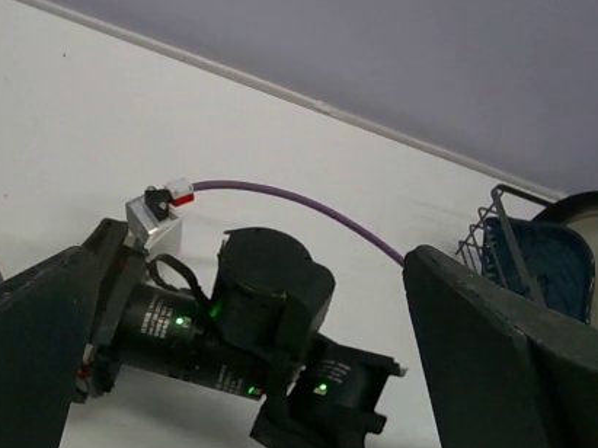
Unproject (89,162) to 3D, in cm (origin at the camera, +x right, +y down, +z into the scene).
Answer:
(-20.3, -6.0, 54.0)

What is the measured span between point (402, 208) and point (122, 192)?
37.5 cm

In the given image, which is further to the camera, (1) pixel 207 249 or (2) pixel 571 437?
(1) pixel 207 249

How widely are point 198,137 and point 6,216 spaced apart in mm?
237

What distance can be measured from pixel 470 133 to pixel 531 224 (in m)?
0.302

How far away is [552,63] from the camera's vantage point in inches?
32.18

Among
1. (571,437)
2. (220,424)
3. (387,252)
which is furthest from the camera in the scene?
(387,252)

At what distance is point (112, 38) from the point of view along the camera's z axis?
666mm

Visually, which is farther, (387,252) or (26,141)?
(387,252)

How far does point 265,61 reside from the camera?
77.8cm

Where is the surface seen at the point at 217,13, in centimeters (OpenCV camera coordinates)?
(-10.5, -27.0, 71.3)

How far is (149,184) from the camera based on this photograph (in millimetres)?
562

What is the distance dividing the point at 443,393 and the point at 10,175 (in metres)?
0.466

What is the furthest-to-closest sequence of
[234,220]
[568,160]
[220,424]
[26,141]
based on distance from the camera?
1. [568,160]
2. [234,220]
3. [26,141]
4. [220,424]

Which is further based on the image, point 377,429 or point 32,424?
point 377,429

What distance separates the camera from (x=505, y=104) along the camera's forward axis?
0.876m

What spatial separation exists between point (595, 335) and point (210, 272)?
1.521ft

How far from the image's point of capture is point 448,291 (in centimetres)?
12.0

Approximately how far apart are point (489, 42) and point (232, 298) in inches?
24.15

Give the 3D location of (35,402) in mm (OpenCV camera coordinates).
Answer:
(-52, 35, 112)

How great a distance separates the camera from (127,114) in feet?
1.980

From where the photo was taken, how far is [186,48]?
2.457 feet

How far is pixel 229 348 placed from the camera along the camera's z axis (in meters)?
0.369
